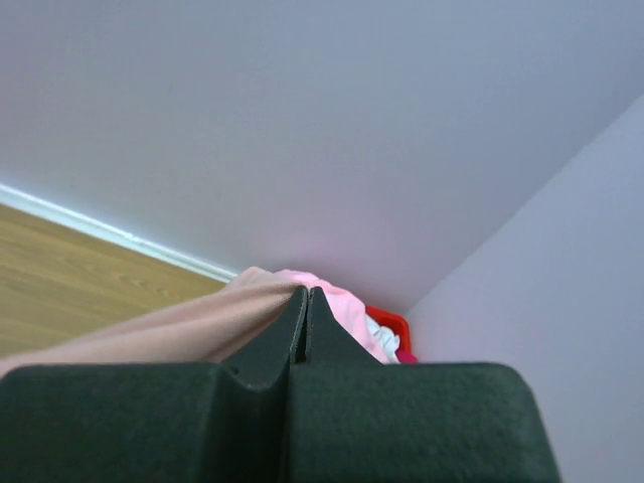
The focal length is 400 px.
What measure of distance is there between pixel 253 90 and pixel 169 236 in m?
0.35

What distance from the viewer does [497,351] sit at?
547 millimetres

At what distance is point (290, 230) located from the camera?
69.8cm

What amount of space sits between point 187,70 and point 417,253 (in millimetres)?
460

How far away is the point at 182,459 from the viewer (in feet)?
0.10

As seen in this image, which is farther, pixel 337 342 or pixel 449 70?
pixel 449 70

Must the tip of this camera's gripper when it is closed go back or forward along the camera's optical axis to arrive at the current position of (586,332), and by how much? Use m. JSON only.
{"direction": "forward", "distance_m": 0.285}

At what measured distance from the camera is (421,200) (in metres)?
0.62

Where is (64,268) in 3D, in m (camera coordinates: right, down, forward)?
(-0.434, 0.041, 0.653)

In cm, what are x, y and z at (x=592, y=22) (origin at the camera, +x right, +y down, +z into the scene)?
(29.9, -24.7, 43.7)

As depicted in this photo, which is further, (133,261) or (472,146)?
(133,261)

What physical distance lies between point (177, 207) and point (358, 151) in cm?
33.6

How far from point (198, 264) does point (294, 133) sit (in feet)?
1.14

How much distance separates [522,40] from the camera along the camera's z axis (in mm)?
454

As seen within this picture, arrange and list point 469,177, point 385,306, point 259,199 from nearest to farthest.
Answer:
point 469,177 → point 259,199 → point 385,306

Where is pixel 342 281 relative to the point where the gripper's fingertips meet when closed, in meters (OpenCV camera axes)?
(0.041, 0.054, 0.625)

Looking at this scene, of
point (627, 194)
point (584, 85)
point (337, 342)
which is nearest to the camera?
point (337, 342)

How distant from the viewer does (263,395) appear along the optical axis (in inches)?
1.75

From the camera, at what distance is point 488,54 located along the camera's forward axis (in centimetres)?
46.8

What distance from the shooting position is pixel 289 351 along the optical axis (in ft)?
0.28

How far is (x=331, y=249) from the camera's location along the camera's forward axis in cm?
71.7

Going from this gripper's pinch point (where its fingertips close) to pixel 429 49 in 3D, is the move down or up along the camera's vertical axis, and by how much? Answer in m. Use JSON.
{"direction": "up", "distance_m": 0.252}

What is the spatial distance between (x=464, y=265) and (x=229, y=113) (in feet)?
1.50

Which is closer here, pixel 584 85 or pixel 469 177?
pixel 584 85

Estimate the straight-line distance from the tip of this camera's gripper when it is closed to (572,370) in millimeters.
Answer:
418

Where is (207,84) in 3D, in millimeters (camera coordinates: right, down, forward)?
(-157, -214, 527)

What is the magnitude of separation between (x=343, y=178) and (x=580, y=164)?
1.067 feet
